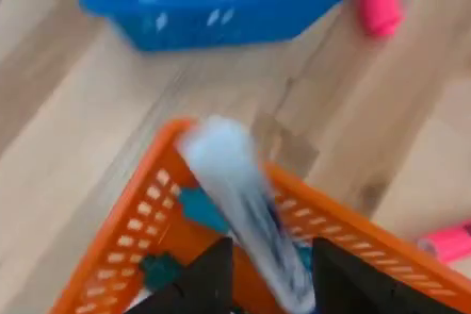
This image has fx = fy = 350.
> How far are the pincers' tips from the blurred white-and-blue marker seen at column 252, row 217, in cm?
1.4 centimeters
